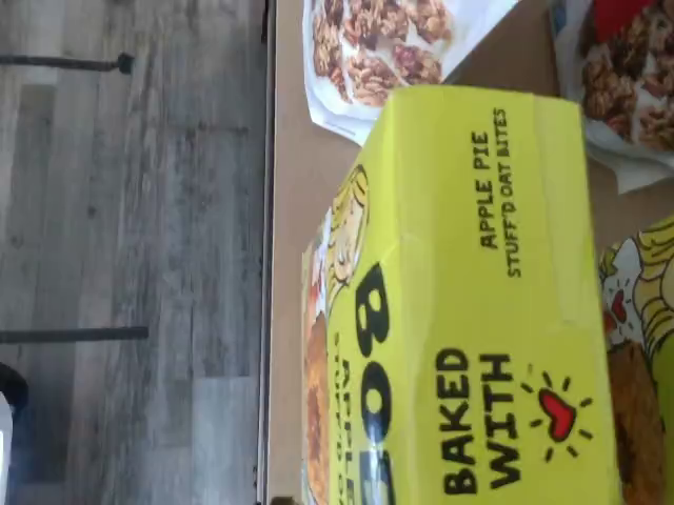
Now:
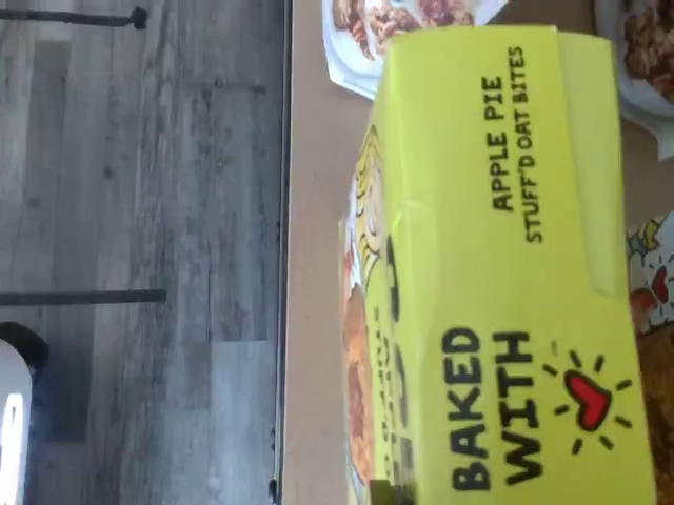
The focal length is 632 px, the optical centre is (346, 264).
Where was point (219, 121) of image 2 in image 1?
[203, 161]
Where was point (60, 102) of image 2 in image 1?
[45, 143]
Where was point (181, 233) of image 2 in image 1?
[164, 270]
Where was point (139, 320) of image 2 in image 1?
[120, 358]
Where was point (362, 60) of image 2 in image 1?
[341, 103]
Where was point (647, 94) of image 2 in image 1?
[605, 134]
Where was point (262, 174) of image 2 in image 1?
[245, 212]
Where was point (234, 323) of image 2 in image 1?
[216, 359]
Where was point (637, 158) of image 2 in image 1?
[597, 192]
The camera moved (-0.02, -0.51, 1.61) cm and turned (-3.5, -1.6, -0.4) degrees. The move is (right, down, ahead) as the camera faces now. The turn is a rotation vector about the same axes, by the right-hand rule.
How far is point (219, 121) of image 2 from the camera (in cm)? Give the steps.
Same point in image 1: (203, 161)
Lens distortion: small
With the camera's turn undone = (203, 161) rotated by (3.5, 1.6, 0.4) degrees = (221, 121)
Parallax in x = 221 - 219 = 2 px, too small to triangulate
Depth ~ 104.8 cm
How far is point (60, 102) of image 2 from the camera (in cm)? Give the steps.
Same point in image 1: (45, 143)
Lens distortion: small
With the camera's turn undone = (45, 143) rotated by (3.5, 1.6, 0.4) degrees = (63, 102)
Parallax in x = 63 - 60 = 3 px, too small to triangulate
Depth ~ 102.4 cm
